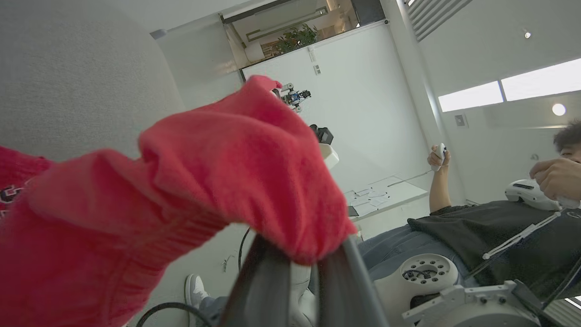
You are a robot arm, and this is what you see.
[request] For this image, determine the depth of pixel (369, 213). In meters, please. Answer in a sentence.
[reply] The camera sees pixel (369, 213) at a depth of 3.13 m.
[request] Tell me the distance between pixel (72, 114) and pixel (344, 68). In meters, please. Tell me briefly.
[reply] Straight-line distance, pixel (72, 114) to pixel (344, 68): 3.78 m.
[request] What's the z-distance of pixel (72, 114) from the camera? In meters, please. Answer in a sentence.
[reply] Pixel (72, 114) is at a depth of 0.30 m.
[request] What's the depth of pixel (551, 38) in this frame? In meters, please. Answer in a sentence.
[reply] The scene depth at pixel (551, 38) is 1.57 m.
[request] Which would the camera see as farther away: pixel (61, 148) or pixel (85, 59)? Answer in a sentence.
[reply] Comparing pixel (85, 59) and pixel (61, 148), the more distant object is pixel (85, 59).
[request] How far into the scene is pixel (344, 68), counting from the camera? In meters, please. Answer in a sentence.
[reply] Seen from the camera, pixel (344, 68) lies at a depth of 3.61 m.
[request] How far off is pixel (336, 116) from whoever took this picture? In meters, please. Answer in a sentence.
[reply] Measured from the camera, pixel (336, 116) is 3.66 m away.
